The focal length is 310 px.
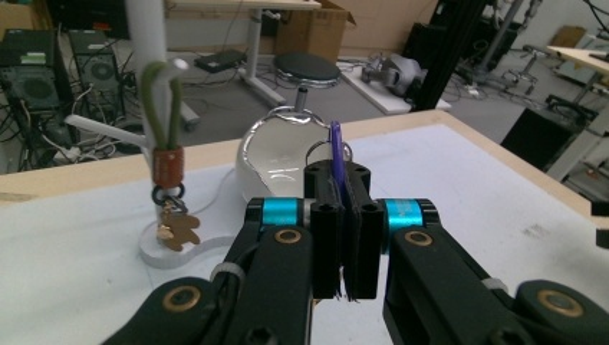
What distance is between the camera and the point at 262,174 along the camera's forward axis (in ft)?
1.266

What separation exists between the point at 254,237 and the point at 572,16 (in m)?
5.099

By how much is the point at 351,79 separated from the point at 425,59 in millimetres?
1052

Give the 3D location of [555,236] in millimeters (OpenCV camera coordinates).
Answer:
(388, 99, 479)

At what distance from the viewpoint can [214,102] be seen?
1.881 m

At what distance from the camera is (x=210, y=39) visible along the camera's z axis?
1.866 m

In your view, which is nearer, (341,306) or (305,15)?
(341,306)

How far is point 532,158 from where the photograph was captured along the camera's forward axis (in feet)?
6.282

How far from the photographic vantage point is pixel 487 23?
3203mm

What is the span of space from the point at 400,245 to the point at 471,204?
0.498 meters

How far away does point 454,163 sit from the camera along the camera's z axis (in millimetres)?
592

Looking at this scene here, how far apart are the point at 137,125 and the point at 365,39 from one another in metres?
2.336

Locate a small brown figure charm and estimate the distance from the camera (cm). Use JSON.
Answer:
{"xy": [177, 229], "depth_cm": 28.8}

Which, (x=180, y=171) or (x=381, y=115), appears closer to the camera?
(x=180, y=171)

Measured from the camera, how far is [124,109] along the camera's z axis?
153.7 centimetres

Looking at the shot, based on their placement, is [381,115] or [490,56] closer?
[381,115]

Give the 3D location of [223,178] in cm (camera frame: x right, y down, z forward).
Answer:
(-10.8, 0.9, 41.6)

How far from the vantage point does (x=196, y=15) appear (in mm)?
1744
